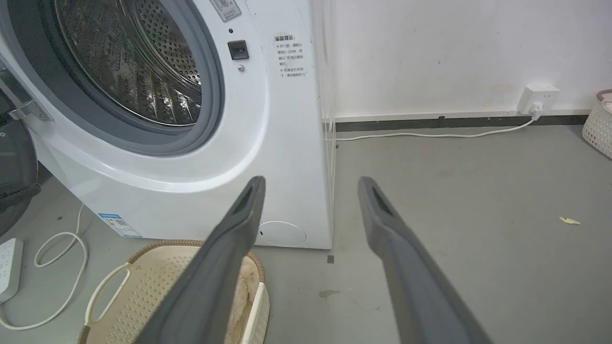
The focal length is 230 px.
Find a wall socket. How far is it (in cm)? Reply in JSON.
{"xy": [538, 93], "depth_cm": 72.8}
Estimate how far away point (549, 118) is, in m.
0.796
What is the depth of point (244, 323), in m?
0.384
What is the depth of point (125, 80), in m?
0.509
